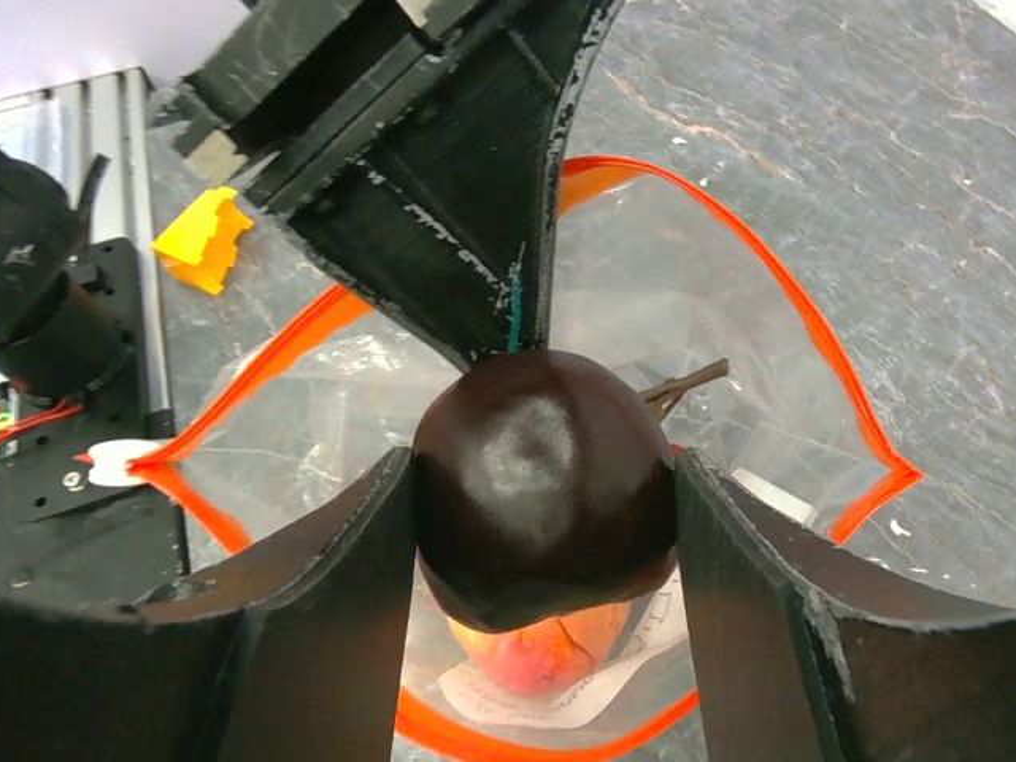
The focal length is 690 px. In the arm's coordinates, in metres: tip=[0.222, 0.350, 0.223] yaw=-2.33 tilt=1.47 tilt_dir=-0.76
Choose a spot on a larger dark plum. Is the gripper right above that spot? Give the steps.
Larger dark plum: pixel (543, 459)
Going straight down, the gripper lands at: (549, 460)
Offset right in the picture ≈ 0.000 m
Offset up in the picture ≈ -0.008 m
Picture right, in the arm's axes = (cos(yaw), sin(yaw)) = (cos(-2.33), sin(-2.33)) = (-0.688, -0.725)
Picture up, in the arm's axes = (-sin(yaw), cos(yaw)) = (0.725, -0.688)
Move = offset right * picture right + offset up * picture up = 0.000 * (-0.688, -0.725) + (-0.008) * (0.725, -0.688) = (-0.006, 0.006) m
Goal = tip + move = (0.222, 0.350) + (-0.006, 0.006) = (0.216, 0.356) m
Length of the move = sqrt((-0.006)^2 + 0.006^2) = 0.008 m
Lined up (within 0.02 m)? 0.008 < 0.02, so yes
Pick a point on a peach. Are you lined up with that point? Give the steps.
Peach: pixel (534, 659)
Going straight down, the gripper lands at: (549, 460)
Offset right in the picture ≈ -0.007 m
Offset up in the picture ≈ -0.025 m
Picture right, in the arm's axes = (cos(yaw), sin(yaw)) = (cos(-2.33), sin(-2.33)) = (-0.688, -0.725)
Picture up, in the arm's axes = (-sin(yaw), cos(yaw)) = (0.725, -0.688)
Move = offset right * picture right + offset up * picture up = -0.007 * (-0.688, -0.725) + (-0.025) * (0.725, -0.688) = (-0.013, 0.022) m
Goal = tip + move = (0.222, 0.350) + (-0.013, 0.022) = (0.209, 0.372) m
Length of the move = sqrt((-0.013)^2 + 0.022^2) = 0.026 m
Lined up (within 0.02 m)? 0.026 >= 0.02, so no
